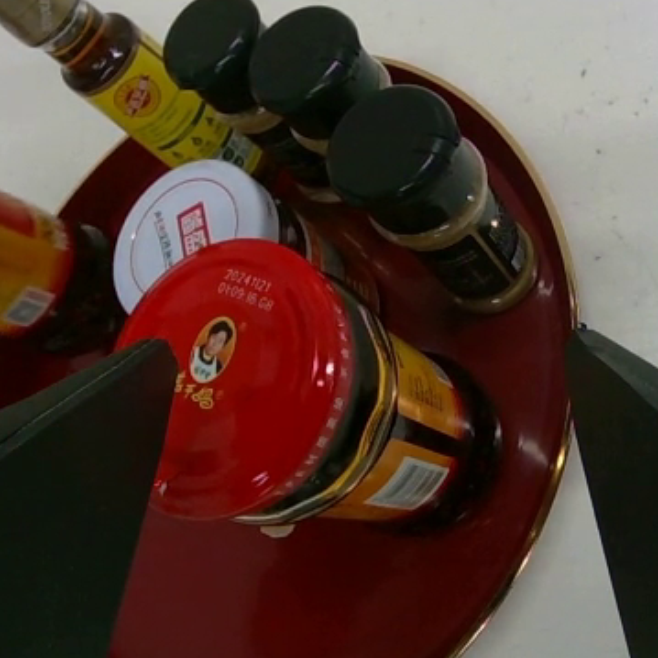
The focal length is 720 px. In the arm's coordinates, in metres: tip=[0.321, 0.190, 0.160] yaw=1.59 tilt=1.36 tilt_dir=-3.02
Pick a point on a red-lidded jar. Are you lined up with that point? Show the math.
Red-lidded jar: pixel (308, 415)
Going straight down, the gripper lands at: (538, 460)
Offset right in the picture ~ -0.015 m
Offset up in the picture ~ -0.012 m (measured in the arm's xy plane; from this camera angle, the point appears above the landing spot)
Picture right, in the arm's axes = (cos(yaw), sin(yaw)) = (cos(1.59), sin(1.59)) = (-0.019, 1.000)
Picture up, in the arm's axes = (-sin(yaw), cos(yaw)) = (-1.000, -0.019)
Move = offset right * picture right + offset up * picture up = -0.015 * (-0.019, 1.000) + (-0.012) * (-1.000, -0.019) = (0.012, -0.015) m
Goal = tip + move = (0.321, 0.190) + (0.012, -0.015) = (0.333, 0.175) m
Length of the move = sqrt(0.012**2 + (-0.015)**2) = 0.019 m
Lined up (within 0.02 m)? 0.019 < 0.02, so yes
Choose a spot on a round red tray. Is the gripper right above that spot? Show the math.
Round red tray: pixel (341, 603)
Going straight down, the gripper lands at: (538, 460)
Offset right in the picture ~ -0.081 m
Offset up in the picture ~ -0.045 m
Picture right, in the arm's axes = (cos(yaw), sin(yaw)) = (cos(1.59), sin(1.59)) = (-0.019, 1.000)
Picture up, in the arm's axes = (-sin(yaw), cos(yaw)) = (-1.000, -0.019)
Move = offset right * picture right + offset up * picture up = -0.081 * (-0.019, 1.000) + (-0.045) * (-1.000, -0.019) = (0.047, -0.080) m
Goal = tip + move = (0.321, 0.190) + (0.047, -0.080) = (0.368, 0.110) m
Length of the move = sqrt(0.047**2 + (-0.080)**2) = 0.093 m
Lined up (within 0.02 m)? 0.093 >= 0.02, so no
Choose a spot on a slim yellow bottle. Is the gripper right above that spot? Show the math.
Slim yellow bottle: pixel (114, 63)
Going straight down, the gripper lands at: (538, 460)
Offset right in the picture ~ -0.122 m
Offset up in the picture ~ 0.142 m
Picture right, in the arm's axes = (cos(yaw), sin(yaw)) = (cos(1.59), sin(1.59)) = (-0.019, 1.000)
Picture up, in the arm's axes = (-sin(yaw), cos(yaw)) = (-1.000, -0.019)
Move = offset right * picture right + offset up * picture up = -0.122 * (-0.019, 1.000) + 0.142 * (-1.000, -0.019) = (-0.140, -0.125) m
Goal = tip + move = (0.321, 0.190) + (-0.140, -0.125) = (0.181, 0.065) m
Length of the move = sqrt((-0.140)**2 + (-0.125)**2) = 0.188 m
Lined up (within 0.02 m)? 0.188 >= 0.02, so no
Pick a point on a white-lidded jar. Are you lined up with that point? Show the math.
White-lidded jar: pixel (202, 204)
Going straight down, the gripper lands at: (538, 460)
Offset right in the picture ~ -0.081 m
Offset up in the picture ~ 0.075 m
Picture right, in the arm's axes = (cos(yaw), sin(yaw)) = (cos(1.59), sin(1.59)) = (-0.019, 1.000)
Picture up, in the arm's axes = (-sin(yaw), cos(yaw)) = (-1.000, -0.019)
Move = offset right * picture right + offset up * picture up = -0.081 * (-0.019, 1.000) + 0.075 * (-1.000, -0.019) = (-0.073, -0.082) m
Goal = tip + move = (0.321, 0.190) + (-0.073, -0.082) = (0.248, 0.108) m
Length of the move = sqrt((-0.073)**2 + (-0.082)**2) = 0.110 m
Lined up (within 0.02 m)? 0.110 >= 0.02, so no
